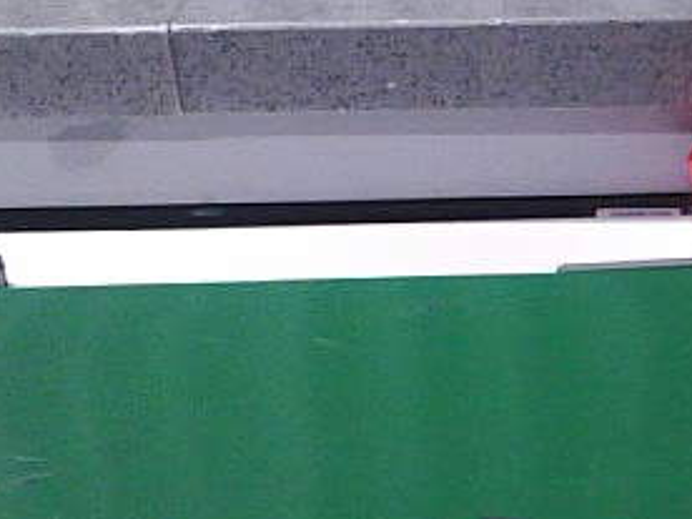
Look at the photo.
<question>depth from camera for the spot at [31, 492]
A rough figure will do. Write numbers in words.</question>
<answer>two hundred ninety-six millimetres</answer>
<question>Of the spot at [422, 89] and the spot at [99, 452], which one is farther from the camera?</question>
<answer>the spot at [422, 89]</answer>
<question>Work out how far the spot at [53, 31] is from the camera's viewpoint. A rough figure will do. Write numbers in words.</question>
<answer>five hundred twenty-one millimetres</answer>
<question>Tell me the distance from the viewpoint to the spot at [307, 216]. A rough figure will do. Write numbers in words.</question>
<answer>five hundred seventy-two millimetres</answer>
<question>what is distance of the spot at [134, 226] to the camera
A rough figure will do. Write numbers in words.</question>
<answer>five hundred eighty-five millimetres</answer>
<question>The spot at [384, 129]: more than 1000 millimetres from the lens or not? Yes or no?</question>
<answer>no</answer>
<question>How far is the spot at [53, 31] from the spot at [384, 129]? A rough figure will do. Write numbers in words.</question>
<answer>one hundred forty-one millimetres</answer>
